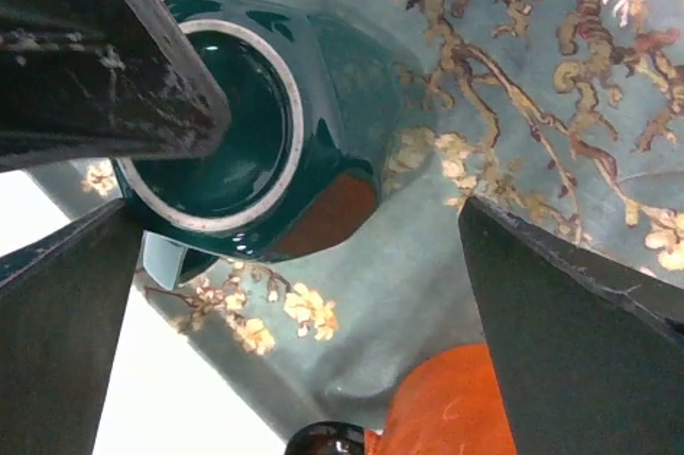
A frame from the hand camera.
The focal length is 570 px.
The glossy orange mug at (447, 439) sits 163 millimeters from the camera.
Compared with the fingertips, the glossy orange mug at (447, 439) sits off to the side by 43 millimeters right.
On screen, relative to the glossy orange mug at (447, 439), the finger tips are higher.
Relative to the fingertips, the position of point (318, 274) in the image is lower.
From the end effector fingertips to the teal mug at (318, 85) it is 42 millimeters.
